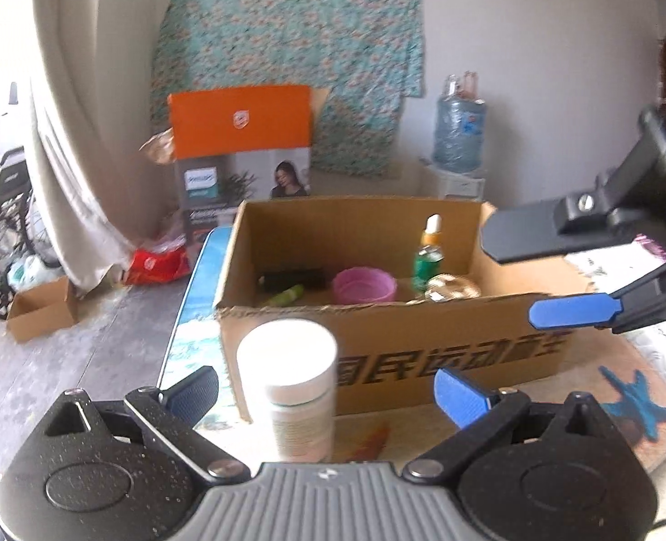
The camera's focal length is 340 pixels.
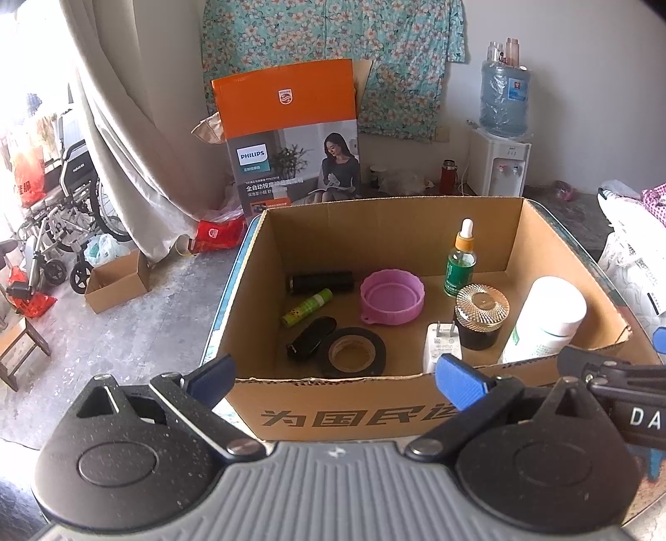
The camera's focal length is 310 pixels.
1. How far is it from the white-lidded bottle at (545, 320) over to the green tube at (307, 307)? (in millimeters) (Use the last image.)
253 mm
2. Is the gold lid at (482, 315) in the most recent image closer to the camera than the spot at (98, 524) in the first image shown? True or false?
False
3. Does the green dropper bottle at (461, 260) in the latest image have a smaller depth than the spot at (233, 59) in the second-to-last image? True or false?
True
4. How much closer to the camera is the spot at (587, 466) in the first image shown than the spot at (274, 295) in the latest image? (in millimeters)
290 mm
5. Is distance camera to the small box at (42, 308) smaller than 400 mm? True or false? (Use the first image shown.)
False
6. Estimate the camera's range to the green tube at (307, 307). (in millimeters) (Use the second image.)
360 mm
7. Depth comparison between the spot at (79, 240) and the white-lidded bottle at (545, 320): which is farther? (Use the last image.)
The spot at (79, 240)
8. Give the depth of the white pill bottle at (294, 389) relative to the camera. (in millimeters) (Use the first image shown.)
164 mm
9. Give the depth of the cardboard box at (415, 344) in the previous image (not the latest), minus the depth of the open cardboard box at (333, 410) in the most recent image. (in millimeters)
35 mm
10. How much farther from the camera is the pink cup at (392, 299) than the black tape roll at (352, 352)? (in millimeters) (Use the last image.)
52 mm
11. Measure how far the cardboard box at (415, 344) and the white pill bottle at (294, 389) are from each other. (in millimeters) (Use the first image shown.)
104 mm
